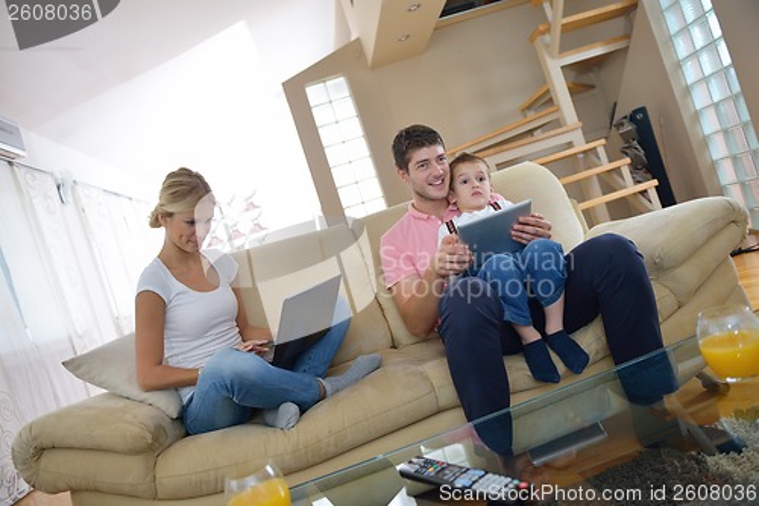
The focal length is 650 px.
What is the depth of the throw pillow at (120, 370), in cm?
177.6
